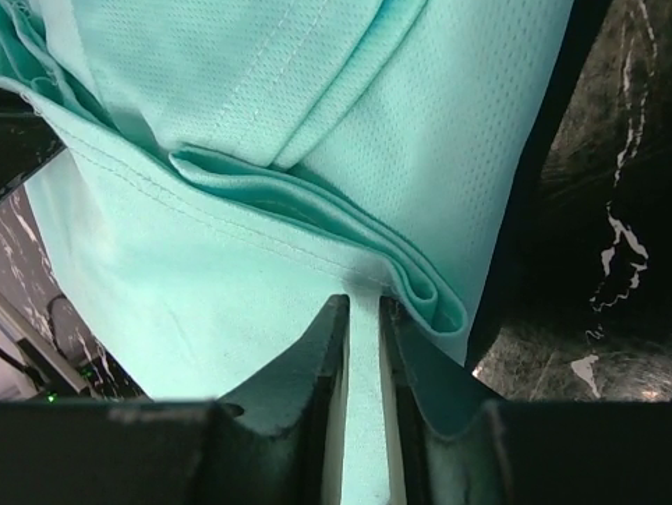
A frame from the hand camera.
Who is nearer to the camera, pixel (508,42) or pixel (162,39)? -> Pixel (508,42)
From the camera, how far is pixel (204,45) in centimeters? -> ~13.2 centimeters
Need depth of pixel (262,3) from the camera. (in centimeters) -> ~11.6 centimeters
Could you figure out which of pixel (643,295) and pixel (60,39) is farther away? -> Pixel (60,39)
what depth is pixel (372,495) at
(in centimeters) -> ~19.4 centimeters
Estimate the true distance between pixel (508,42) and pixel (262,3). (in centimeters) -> ~5.4 centimeters
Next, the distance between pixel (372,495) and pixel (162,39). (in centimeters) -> ~16.1 centimeters
